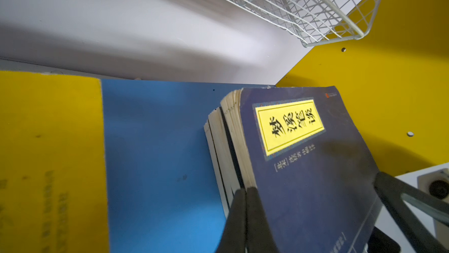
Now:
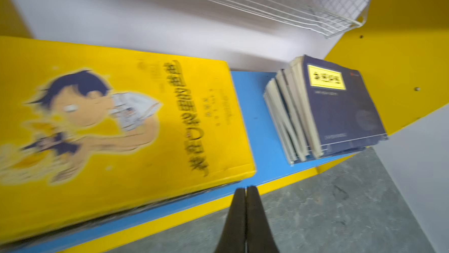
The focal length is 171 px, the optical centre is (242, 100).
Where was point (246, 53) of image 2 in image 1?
[190, 47]
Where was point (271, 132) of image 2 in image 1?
[212, 202]
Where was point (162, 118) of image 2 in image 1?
out of view
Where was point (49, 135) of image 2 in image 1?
out of view
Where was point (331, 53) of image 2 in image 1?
[300, 63]
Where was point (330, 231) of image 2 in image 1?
out of view
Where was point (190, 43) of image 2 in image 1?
[86, 19]
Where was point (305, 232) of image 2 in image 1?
out of view
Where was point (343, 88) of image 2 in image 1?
[320, 128]
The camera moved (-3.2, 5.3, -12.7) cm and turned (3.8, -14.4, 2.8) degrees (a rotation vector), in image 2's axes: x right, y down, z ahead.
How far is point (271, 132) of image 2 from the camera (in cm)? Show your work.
Match in image 1: (212, 202)
Lens distortion: small, but non-square pixels can throw off triangulation
Estimated depth ≈ 28.7 cm
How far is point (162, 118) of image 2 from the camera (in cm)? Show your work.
Match in image 1: out of view, so can't triangulate
Estimated depth ≈ 17.0 cm
